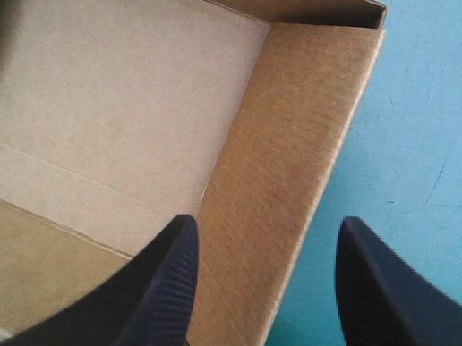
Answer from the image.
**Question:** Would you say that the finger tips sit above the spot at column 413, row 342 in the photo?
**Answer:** yes

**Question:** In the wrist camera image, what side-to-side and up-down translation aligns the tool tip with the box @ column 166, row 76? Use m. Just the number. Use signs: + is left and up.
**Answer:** +0.064, +0.005

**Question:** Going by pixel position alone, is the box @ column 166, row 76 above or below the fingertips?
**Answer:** above

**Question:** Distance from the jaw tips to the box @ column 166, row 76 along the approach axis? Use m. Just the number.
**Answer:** 0.179

